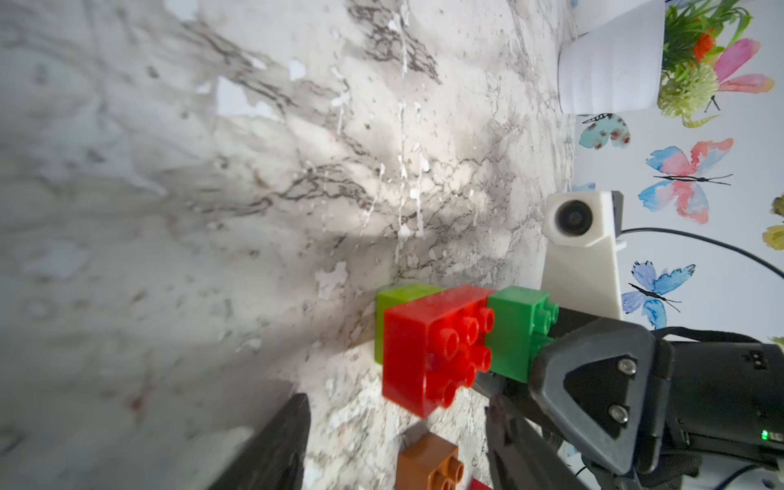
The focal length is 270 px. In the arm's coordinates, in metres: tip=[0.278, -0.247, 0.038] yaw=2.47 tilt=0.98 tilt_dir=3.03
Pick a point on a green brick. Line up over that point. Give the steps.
Green brick: at (517, 331)
Spot straight below the gripper: (345, 382)
Gap right in the image ≈ 0.047 m
Gap up in the image ≈ 0.018 m
Image right, in the arm's axes = (cos(yaw), sin(yaw)) = (cos(2.47), sin(2.47)) = (-0.783, 0.622)
Image up, in the arm's axes = (-sin(yaw), cos(yaw)) = (-0.622, -0.783)
Move = gap right · image right + gap up · image up = 0.047 · (-0.783, 0.622) + 0.018 · (-0.622, -0.783) = (-0.048, 0.015) m
New position = tip + move = (0.278, -0.247) + (-0.048, 0.015) = (0.230, -0.232) m
Distance to move = √((-0.048)² + 0.015²) = 0.050 m
Already lined up (within 0.02 m)? 0.050 ≥ 0.02, so no
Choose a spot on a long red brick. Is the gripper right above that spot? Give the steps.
Long red brick: at (427, 352)
Spot straight below the gripper: (345, 382)
Gap right in the image ≈ 0.001 m
Gap up in the image ≈ 0.019 m
Image right, in the arm's axes = (cos(yaw), sin(yaw)) = (cos(2.47), sin(2.47)) = (-0.783, 0.622)
Image up, in the arm's axes = (-sin(yaw), cos(yaw)) = (-0.622, -0.783)
Move = gap right · image right + gap up · image up = 0.001 · (-0.783, 0.622) + 0.019 · (-0.622, -0.783) = (-0.013, -0.014) m
New position = tip + move = (0.278, -0.247) + (-0.013, -0.014) = (0.265, -0.261) m
Distance to move = √((-0.013)² + (-0.014)²) = 0.019 m
Lined up (within 0.02 m)? 0.019 < 0.02, so yes
